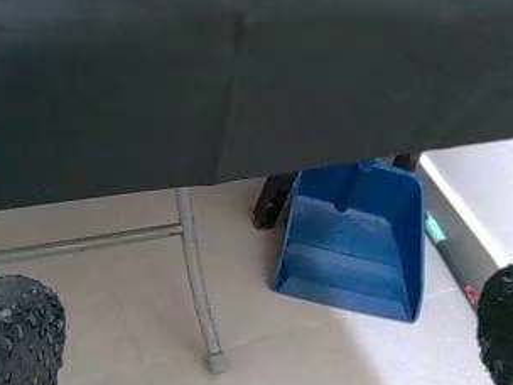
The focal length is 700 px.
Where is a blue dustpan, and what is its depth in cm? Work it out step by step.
Location: (346, 247)
Edges: (285, 221), (424, 247)
Apparent span = sqrt((424 - 285)^2 + (247 - 221)^2) = 141 px
Real span: about 21.1 cm
Distance from the camera = focal length * real span / apparent span = 700 * 21.1 / 141 = 104.8 cm
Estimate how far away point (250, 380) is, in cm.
97.6
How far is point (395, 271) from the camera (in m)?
1.054
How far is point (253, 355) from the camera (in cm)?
100.3
